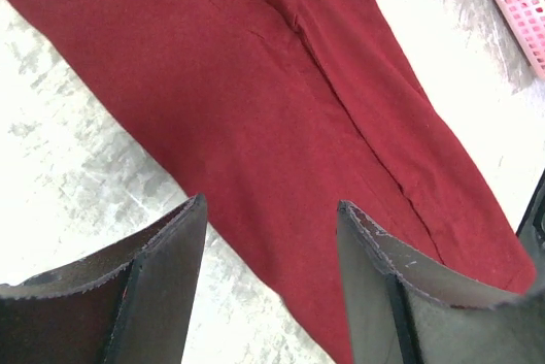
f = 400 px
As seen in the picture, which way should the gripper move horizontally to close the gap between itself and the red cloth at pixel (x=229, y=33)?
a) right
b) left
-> b
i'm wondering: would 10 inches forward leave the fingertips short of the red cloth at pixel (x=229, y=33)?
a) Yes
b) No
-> b
